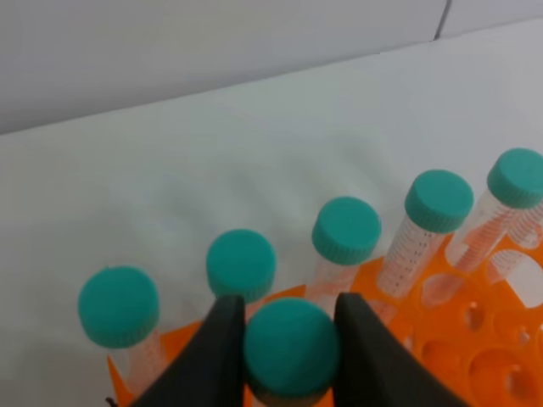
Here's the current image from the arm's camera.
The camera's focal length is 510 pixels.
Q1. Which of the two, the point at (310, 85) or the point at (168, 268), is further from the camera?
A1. As for the point at (310, 85) and the point at (168, 268), the farther away is the point at (310, 85).

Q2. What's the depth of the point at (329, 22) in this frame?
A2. The distance between the lens and the point at (329, 22) is 412 mm.

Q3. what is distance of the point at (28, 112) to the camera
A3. The camera's distance to the point at (28, 112) comes out to 366 mm.

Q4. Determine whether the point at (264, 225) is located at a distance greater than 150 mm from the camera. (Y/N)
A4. Y

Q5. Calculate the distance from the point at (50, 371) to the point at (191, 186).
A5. Measured in 3D, the distance from the point at (50, 371) to the point at (191, 186) is 140 mm.

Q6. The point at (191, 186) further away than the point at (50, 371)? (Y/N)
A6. Y

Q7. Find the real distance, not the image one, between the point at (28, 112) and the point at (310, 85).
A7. The Euclidean distance from the point at (28, 112) to the point at (310, 85) measures 213 mm.

